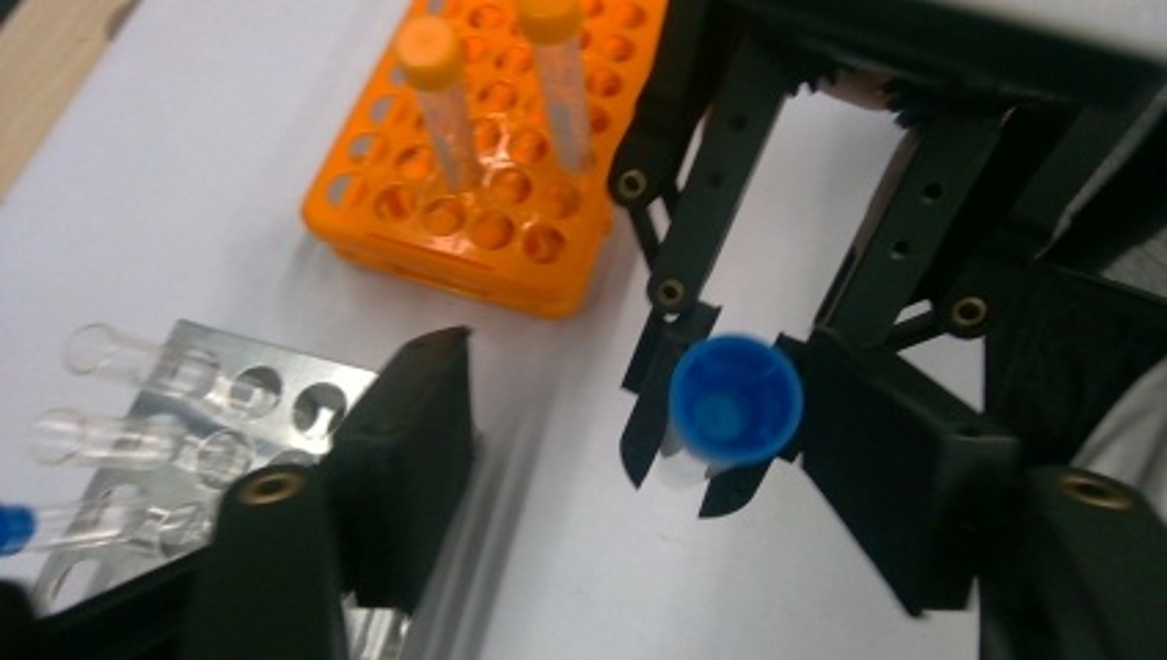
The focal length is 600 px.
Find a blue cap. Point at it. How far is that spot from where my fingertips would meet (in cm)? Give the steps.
Where the fingertips would meet: pixel (637, 364), depth ≈ 11.2 cm
Blue cap: pixel (736, 400), depth ≈ 10.9 cm
Ahead = object depth − fingertip depth = 10.9 − 11.2 = -0.3 cm
Right of the fingertips ≈ 1.8 cm
Down from the fingertips ≈ 0.6 cm
Total distance = √(ahead² + right² + down²) = √((-0.3)² + 1.8² + 0.6²) = 1.9 cm
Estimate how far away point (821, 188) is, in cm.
31.8
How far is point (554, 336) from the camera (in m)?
0.286
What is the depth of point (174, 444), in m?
0.191
